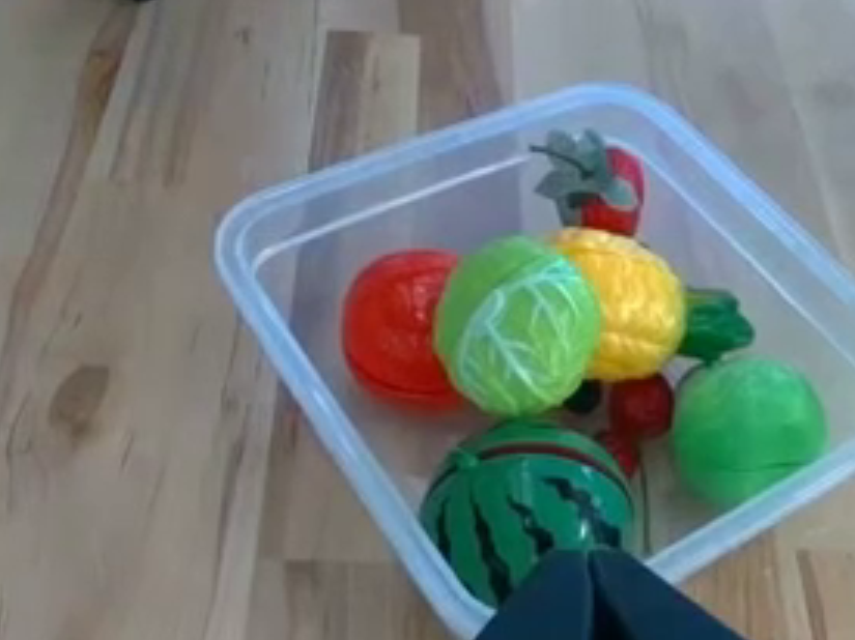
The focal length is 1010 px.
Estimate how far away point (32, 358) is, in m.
0.368
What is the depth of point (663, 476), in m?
0.359
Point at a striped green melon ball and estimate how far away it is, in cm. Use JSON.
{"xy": [520, 306], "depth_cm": 28.4}
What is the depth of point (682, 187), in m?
0.372
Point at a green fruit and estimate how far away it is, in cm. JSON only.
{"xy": [747, 433], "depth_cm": 32.2}
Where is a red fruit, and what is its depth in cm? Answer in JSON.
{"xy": [402, 281], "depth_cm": 34.2}
